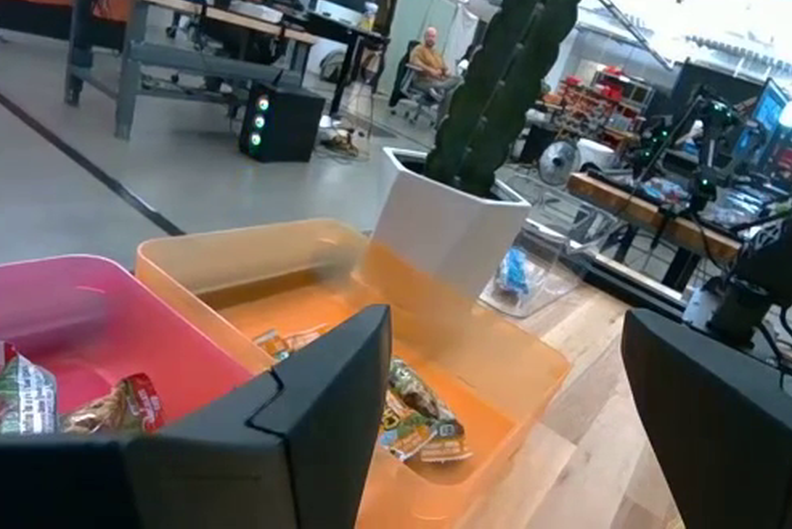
**Which is nearer the fingertip pads, the snack bag @ (15, 405) or the orange bin @ (283, 277)?**
the snack bag

